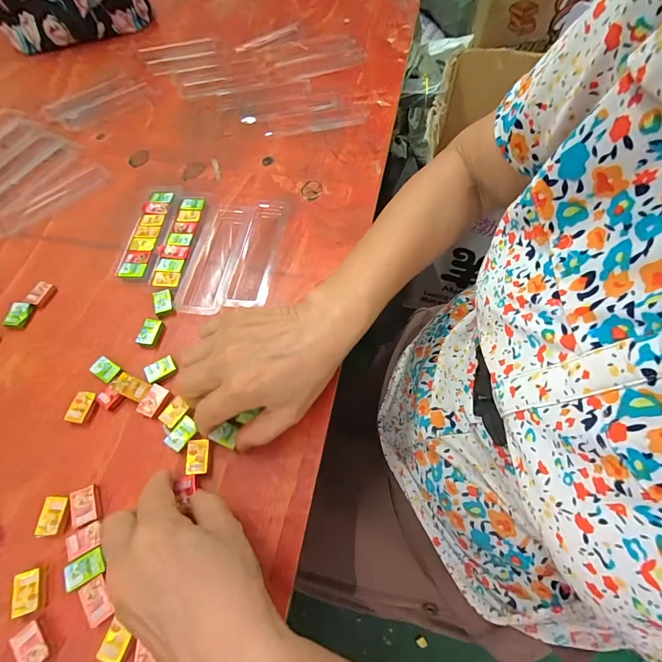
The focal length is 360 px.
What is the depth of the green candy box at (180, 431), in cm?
28.7
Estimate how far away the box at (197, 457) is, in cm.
27.7
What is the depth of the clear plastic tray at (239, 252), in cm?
37.2
